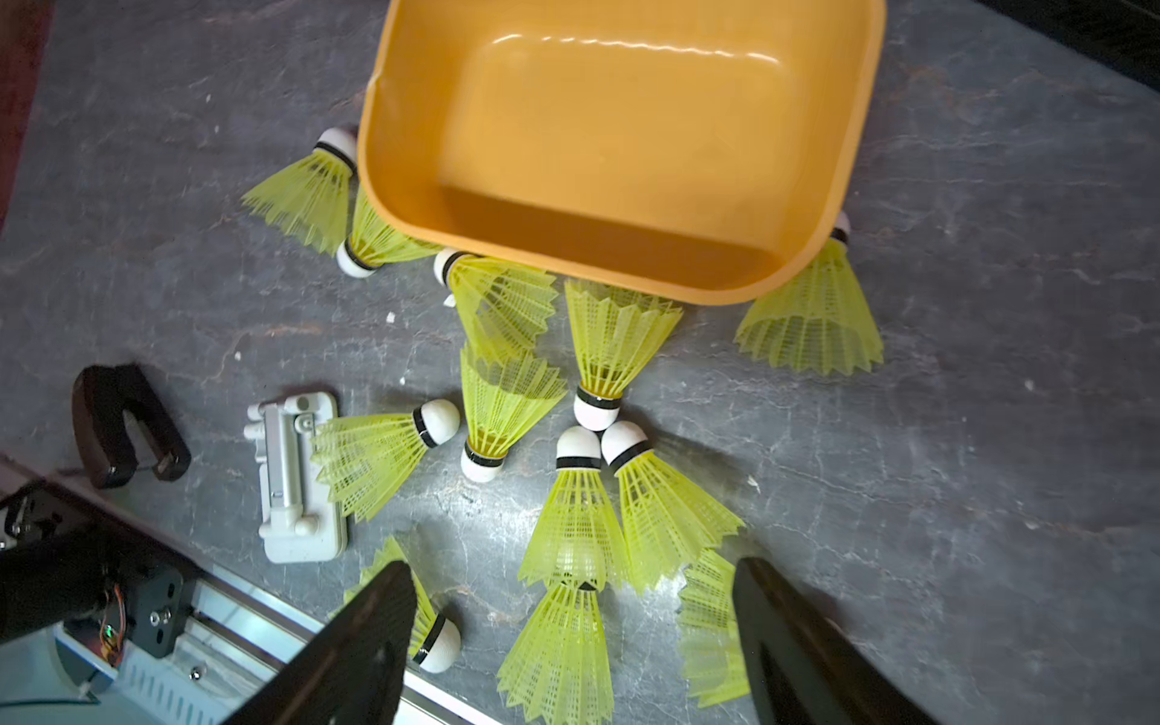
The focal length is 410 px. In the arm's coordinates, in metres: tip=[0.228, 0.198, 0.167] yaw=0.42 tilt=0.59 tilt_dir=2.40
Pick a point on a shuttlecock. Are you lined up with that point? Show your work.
Shuttlecock: pixel (622, 323)
Spot straight below the gripper: (635, 476)
Error right in the picture ~ -0.004 m
Error up in the picture ~ 0.074 m
Picture right, in the arm's axes = (cos(yaw), sin(yaw)) = (cos(0.42), sin(0.42)) = (0.913, 0.408)
Picture up, in the arm's axes = (-sin(yaw), cos(yaw)) = (-0.408, 0.913)
Move = error right * picture right + error up * picture up = -0.004 * (0.913, 0.408) + 0.074 * (-0.408, 0.913) = (-0.034, 0.066) m
Goal = tip + move = (0.228, 0.198) + (-0.034, 0.066) = (0.194, 0.264) m
Distance to move = sqrt((-0.034)**2 + 0.066**2) = 0.074 m
Lined up (within 0.02 m)? 0.074 >= 0.02, so no
